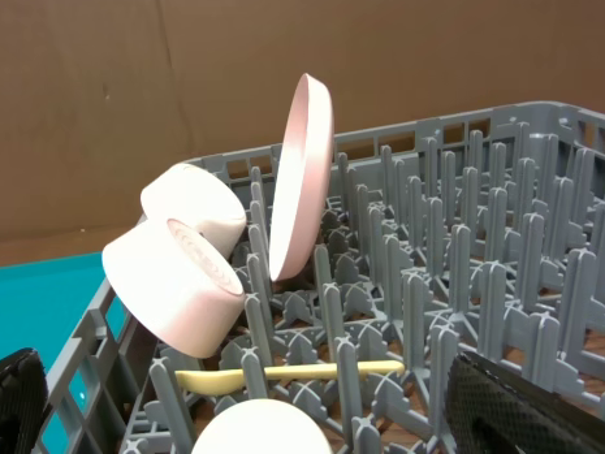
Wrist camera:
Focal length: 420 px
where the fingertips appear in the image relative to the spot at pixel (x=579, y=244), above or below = Below
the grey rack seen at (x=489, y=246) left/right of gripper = Right
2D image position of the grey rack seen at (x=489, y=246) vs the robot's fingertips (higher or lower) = Higher
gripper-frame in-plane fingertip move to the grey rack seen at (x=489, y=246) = 22.8 cm to the right, then 11.7 cm down
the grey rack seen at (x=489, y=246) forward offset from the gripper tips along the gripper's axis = 27.8 cm
